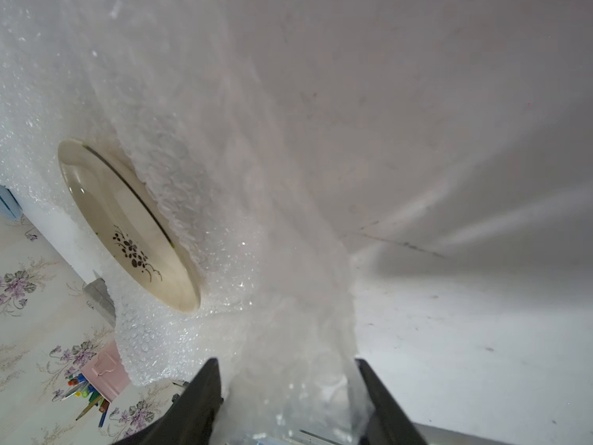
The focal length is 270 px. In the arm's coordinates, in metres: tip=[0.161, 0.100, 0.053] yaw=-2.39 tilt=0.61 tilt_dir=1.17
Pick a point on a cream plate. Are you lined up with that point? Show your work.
Cream plate: at (131, 231)
Where the gripper would land, going straight down: (338, 278)
Error right in the image ≈ -0.189 m
Error up in the image ≈ -0.057 m (measured in the arm's xy plane; from this camera angle, the point appears above the landing spot)
Image right, in the arm's axes = (cos(yaw), sin(yaw)) = (cos(-2.39), sin(-2.39)) = (-0.731, -0.683)
Image up, in the arm's axes = (-sin(yaw), cos(yaw)) = (0.683, -0.731)
Move = error right * image right + error up * image up = -0.189 * (-0.731, -0.683) + (-0.057) * (0.683, -0.731) = (0.099, 0.171) m
Target = tip + move = (0.161, 0.100) + (0.099, 0.171) = (0.260, 0.271) m
Length of the move = sqrt(0.099^2 + 0.171^2) = 0.198 m
Lined up (within 0.02 m)? 0.198 >= 0.02, so no
